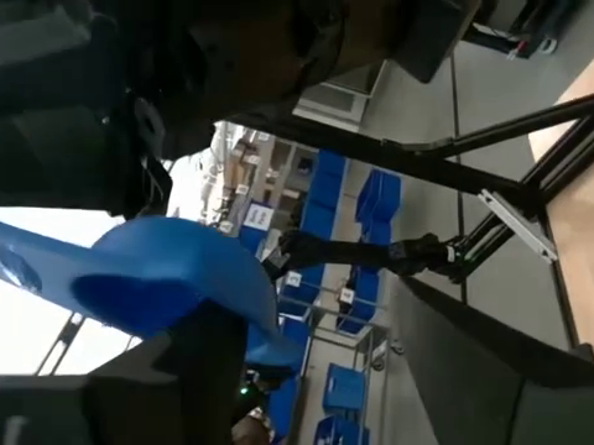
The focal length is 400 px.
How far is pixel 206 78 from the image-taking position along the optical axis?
0.12 m

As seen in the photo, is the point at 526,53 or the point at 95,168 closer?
the point at 95,168

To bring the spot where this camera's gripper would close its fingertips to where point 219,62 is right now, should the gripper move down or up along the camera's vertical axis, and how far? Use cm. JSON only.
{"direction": "up", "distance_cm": 6.7}

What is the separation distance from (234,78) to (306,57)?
1.15 inches

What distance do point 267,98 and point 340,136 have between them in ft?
1.76

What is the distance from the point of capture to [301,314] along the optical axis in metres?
3.44

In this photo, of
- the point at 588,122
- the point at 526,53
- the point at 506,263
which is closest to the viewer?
the point at 588,122

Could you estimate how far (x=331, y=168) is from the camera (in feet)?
14.00

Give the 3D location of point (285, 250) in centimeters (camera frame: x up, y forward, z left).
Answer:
(-5.8, 83.9, 2.5)

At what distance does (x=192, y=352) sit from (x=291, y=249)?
30.58 inches

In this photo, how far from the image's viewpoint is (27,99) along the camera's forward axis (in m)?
0.08

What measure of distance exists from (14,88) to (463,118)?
364.6 centimetres

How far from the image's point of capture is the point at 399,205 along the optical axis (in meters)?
3.93

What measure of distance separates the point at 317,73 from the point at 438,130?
3.81m

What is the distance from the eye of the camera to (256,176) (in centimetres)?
386.0

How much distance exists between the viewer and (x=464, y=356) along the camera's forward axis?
72 mm

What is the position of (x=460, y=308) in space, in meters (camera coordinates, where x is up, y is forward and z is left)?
(-0.018, 0.085, -0.034)

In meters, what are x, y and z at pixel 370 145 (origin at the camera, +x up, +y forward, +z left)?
(0.127, 0.661, -0.120)

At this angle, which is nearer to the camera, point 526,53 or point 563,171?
point 563,171

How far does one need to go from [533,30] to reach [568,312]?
244.7 cm

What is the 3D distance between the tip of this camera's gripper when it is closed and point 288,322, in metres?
3.33

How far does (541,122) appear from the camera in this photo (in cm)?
57.7

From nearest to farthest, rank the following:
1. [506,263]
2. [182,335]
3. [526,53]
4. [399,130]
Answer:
1. [182,335]
2. [506,263]
3. [526,53]
4. [399,130]

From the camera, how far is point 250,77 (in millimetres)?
129

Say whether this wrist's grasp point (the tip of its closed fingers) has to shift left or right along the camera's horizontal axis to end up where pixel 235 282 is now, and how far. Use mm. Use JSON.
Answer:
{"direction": "left", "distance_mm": 20}

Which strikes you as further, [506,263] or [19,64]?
[506,263]

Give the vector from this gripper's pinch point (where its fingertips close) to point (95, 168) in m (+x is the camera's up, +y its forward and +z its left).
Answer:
(0.037, 0.019, 0.072)
